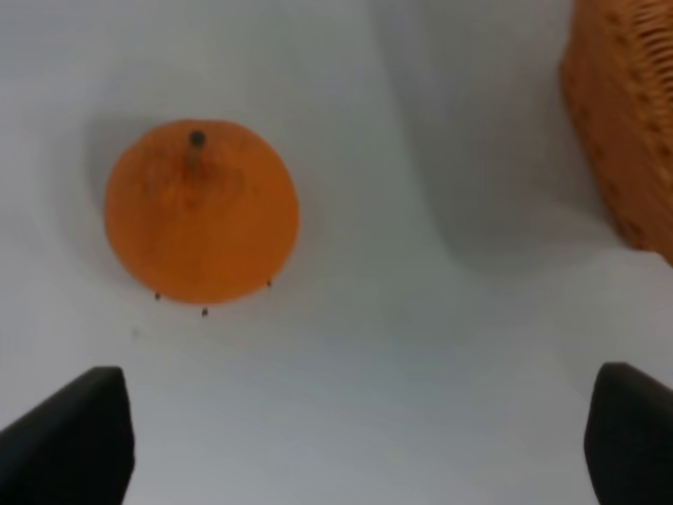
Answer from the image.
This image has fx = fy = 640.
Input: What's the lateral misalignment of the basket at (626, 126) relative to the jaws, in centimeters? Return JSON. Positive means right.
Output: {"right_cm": 11.1}
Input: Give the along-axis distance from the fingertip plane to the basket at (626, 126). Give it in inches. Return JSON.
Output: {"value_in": 6.1}
